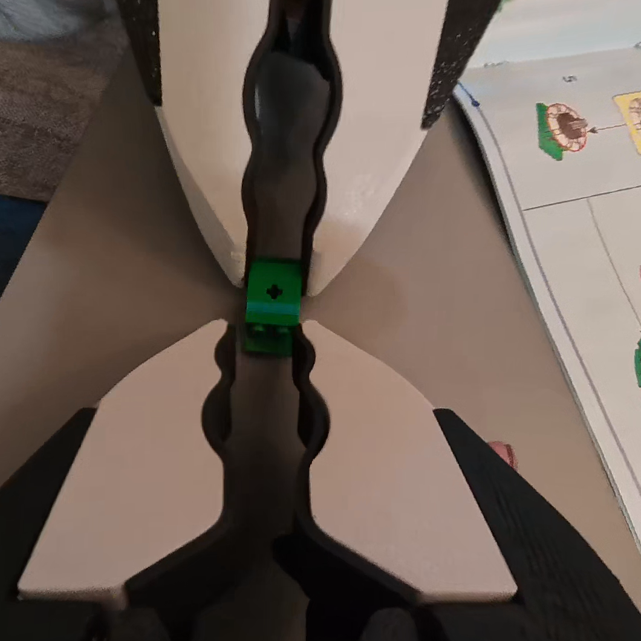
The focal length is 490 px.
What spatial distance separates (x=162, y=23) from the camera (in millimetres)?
117

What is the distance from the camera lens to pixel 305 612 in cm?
12.8

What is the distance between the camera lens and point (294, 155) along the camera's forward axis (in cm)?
18.1

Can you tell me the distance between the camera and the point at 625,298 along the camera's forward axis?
0.188 m

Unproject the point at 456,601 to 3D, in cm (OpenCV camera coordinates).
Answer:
(1.7, 3.6, 6.2)

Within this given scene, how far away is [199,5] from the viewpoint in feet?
0.381

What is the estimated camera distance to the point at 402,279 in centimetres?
17.3

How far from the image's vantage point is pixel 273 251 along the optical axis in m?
0.165

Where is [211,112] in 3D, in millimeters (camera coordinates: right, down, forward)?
(-29, -52, 125)

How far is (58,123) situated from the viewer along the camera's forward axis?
3.079 ft

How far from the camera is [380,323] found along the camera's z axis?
165mm

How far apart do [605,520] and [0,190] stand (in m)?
1.028

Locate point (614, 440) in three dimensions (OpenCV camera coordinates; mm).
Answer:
(94, 40, 168)
